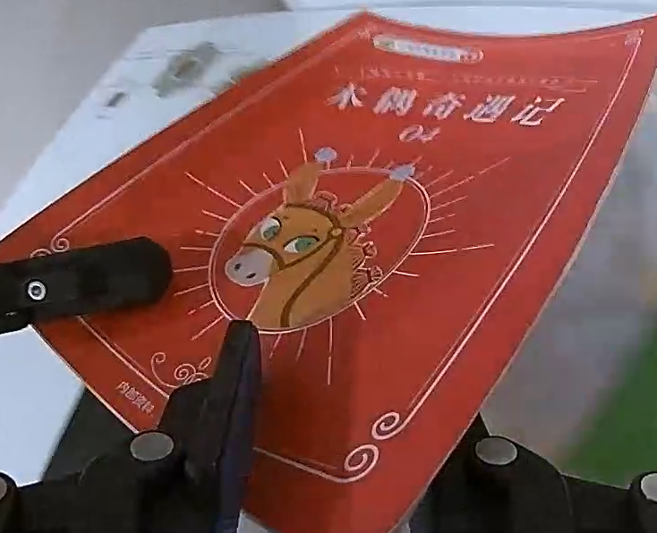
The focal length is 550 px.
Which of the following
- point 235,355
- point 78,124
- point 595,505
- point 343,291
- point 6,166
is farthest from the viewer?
point 6,166

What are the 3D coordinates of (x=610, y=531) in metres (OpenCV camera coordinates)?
(0.041, 0.040, 0.066)

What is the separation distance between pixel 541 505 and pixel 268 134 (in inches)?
6.10

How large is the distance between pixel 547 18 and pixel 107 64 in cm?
144.2

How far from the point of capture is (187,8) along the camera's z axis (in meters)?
1.633

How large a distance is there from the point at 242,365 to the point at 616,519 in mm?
71

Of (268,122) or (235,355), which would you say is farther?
(268,122)

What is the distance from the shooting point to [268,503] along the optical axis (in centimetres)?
9.6

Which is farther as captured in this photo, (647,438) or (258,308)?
(647,438)

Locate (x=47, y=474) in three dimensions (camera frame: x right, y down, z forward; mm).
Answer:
(-185, 145, 319)

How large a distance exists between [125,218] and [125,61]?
1.889 ft

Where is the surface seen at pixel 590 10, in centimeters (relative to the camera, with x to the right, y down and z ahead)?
(20.5, -19.2, 35.9)

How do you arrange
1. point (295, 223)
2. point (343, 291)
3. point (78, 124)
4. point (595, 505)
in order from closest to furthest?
point (595, 505) → point (343, 291) → point (295, 223) → point (78, 124)

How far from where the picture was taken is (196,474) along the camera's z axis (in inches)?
3.02

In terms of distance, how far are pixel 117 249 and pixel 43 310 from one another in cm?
2.7

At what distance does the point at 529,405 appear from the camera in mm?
235

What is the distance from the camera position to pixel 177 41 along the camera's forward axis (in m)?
0.608

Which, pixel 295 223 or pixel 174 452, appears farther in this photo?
pixel 295 223

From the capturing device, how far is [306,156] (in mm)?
177

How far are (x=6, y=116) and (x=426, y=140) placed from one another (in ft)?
4.841

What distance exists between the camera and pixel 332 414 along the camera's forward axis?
10.6 cm

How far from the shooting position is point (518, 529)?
64 millimetres

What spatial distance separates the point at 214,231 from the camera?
0.162 metres
